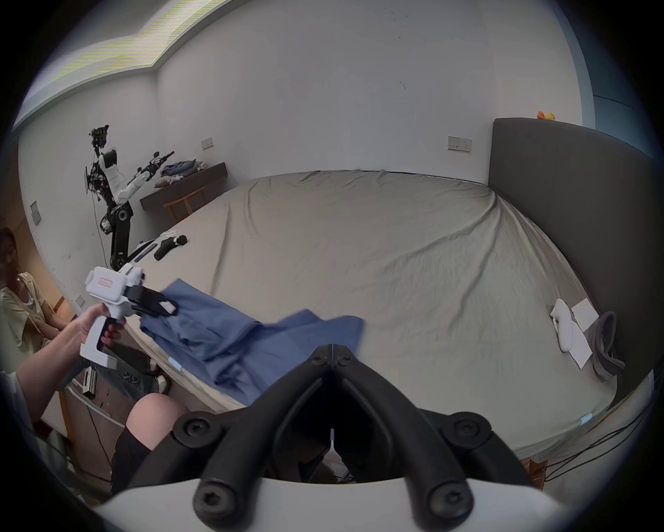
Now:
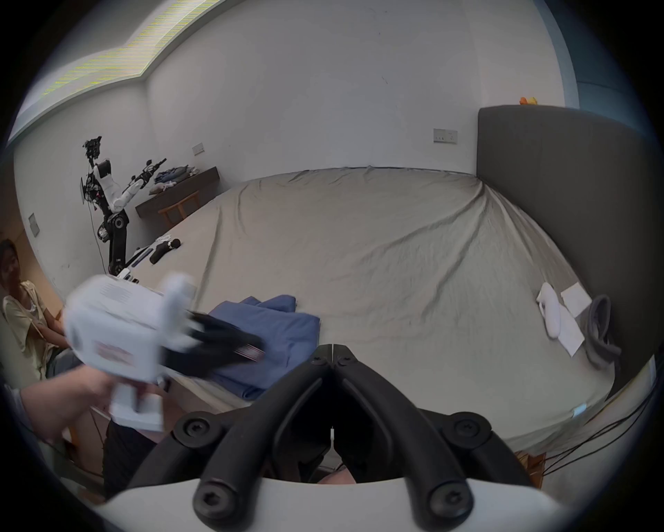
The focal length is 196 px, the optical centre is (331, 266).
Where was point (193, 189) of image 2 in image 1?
[200, 184]
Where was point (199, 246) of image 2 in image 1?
[208, 245]
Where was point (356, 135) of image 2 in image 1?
[370, 138]
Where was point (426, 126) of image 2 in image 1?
[440, 133]
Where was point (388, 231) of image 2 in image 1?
[408, 240]
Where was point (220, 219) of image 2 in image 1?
[229, 216]
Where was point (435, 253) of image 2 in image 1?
[457, 265]
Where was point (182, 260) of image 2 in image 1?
[190, 259]
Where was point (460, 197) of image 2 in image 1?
[475, 208]
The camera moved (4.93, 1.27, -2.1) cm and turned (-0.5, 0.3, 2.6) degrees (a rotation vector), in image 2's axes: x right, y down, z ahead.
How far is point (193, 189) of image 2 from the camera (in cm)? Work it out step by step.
In image 1: (200, 184)
Lens distortion: too large to triangulate
Depth ≈ 137.9 cm
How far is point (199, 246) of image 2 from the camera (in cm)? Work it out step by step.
In image 1: (208, 245)
Lens distortion: too large to triangulate
Depth ≈ 69.2 cm
